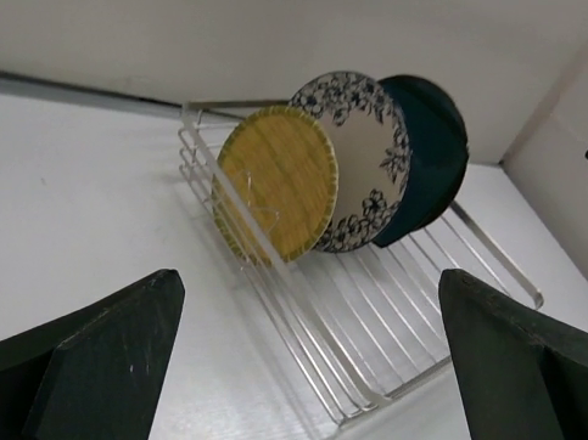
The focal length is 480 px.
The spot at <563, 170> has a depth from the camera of 93 cm.
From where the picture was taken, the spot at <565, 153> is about 93 cm away.
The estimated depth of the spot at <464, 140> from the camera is 56 cm.
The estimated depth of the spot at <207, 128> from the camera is 71 cm.
